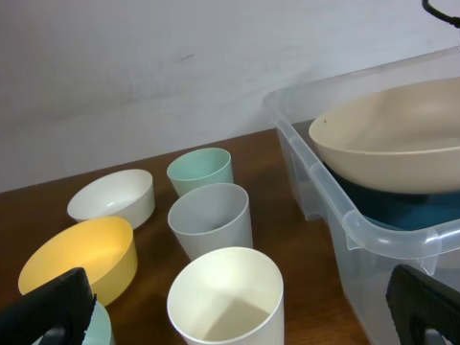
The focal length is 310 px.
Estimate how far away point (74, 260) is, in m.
0.375
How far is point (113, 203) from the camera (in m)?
0.476
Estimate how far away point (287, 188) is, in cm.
43.7
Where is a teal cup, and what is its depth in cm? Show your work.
Location: (200, 168)
Endpoints: (170, 178), (230, 162)
Apparent size = √((230 − 170)² + (178 − 162)²) = 62 px
Physical size ≈ 7.5 cm
Depth = focal length × physical size / apparent size = 310 × 7.5 / 62 = 37.5 cm
